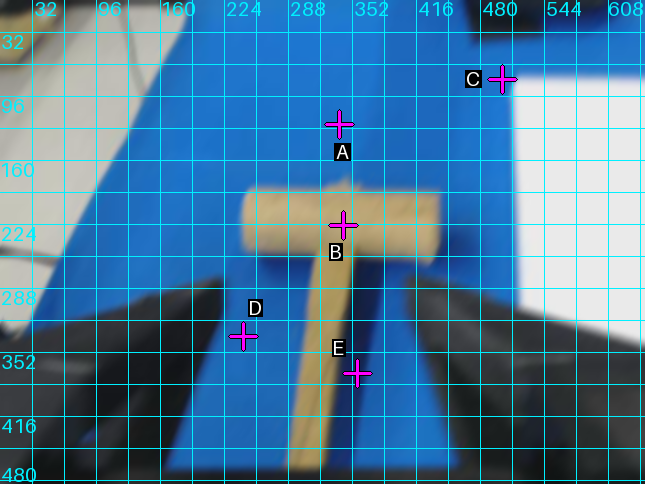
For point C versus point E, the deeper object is point C.
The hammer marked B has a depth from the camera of 14.9 inches.
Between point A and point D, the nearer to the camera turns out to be point D.
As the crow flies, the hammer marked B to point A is 5.5 inches.
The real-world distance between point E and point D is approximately 2.8 inches.
